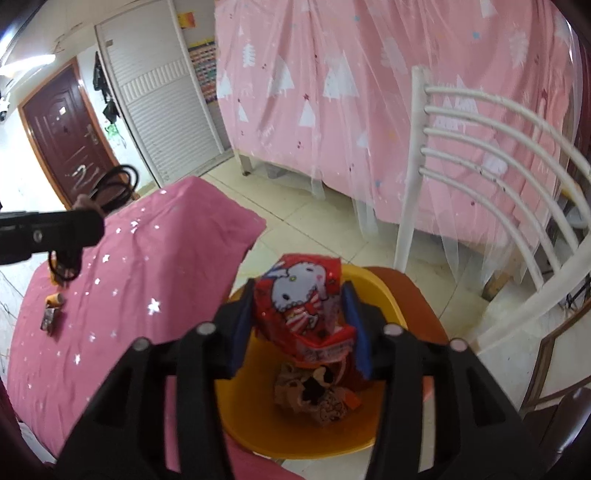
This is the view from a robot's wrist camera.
- the pink-covered desk @ (111, 295) range from camera (meters): 0.162
- the yellow bin @ (259, 425) range from camera (meters): 0.223
- the red wrapper @ (303, 299) range from camera (meters): 0.100
- the spot at pixel (320, 82) range from camera (meters): 0.876
- the spot at pixel (276, 120) range from camera (meters): 1.190
- the spot at pixel (263, 411) range from camera (meters): 0.261
- the red wrapper @ (303, 299) distance from the pink-covered desk @ (111, 295) (meters): 0.202
